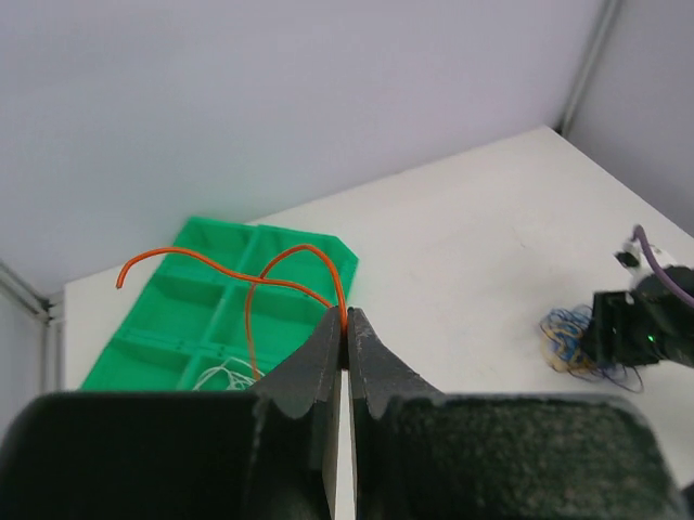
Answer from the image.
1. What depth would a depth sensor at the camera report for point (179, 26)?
0.557 metres
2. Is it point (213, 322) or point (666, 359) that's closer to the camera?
Point (666, 359)
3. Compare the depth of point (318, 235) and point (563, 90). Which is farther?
Point (563, 90)
